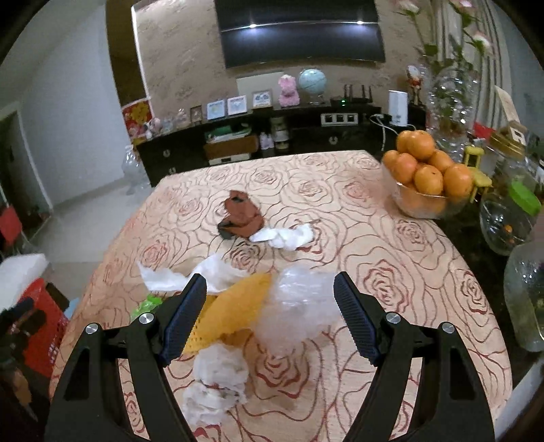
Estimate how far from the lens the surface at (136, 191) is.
1.66 meters
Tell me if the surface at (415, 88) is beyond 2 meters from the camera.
Nope
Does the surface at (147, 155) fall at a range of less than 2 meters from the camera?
Yep
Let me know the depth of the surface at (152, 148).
1.24 meters
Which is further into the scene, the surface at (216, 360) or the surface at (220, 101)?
The surface at (220, 101)
